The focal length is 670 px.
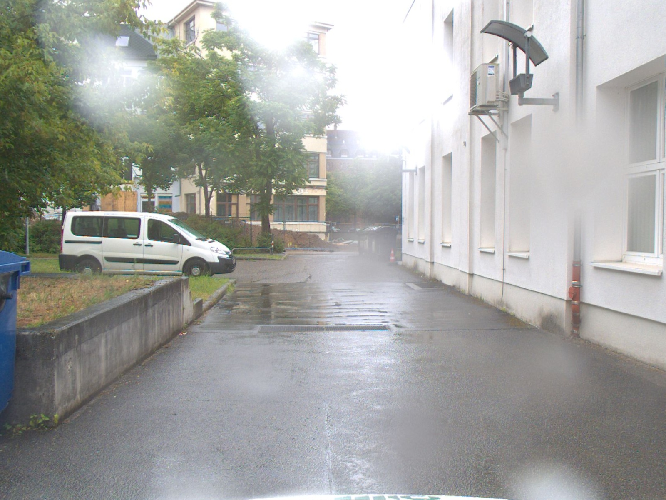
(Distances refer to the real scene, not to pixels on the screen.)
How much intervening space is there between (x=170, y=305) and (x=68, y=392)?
410 cm

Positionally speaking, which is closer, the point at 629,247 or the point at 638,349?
the point at 638,349

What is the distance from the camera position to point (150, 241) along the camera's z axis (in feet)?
62.3

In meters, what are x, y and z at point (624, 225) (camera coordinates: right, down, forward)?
(3.95, -0.32, 8.99)

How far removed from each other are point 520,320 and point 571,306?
1855 millimetres

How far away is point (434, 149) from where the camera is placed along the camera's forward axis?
19310 mm

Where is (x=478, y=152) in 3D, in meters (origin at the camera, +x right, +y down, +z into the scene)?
(3.17, -2.02, 14.53)

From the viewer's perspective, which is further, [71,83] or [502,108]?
[502,108]

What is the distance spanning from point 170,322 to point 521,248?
21.3ft

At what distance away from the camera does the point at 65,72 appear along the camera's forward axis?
1071 cm

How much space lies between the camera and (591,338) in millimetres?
9107

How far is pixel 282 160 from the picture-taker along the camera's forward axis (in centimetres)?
3419

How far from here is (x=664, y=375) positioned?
23.1ft

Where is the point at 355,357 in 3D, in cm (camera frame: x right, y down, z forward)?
(28, 126, 830)

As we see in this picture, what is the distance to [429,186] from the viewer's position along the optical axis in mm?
19669

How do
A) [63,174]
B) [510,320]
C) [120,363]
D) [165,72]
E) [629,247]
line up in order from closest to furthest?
[120,363]
[629,247]
[165,72]
[63,174]
[510,320]

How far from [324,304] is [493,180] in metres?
4.39

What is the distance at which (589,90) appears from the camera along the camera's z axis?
923cm

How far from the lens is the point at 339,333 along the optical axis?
33.2 ft

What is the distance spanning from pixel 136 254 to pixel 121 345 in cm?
1256

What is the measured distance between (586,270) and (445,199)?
914 centimetres

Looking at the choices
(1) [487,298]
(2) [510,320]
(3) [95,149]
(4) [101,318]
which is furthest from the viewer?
(1) [487,298]
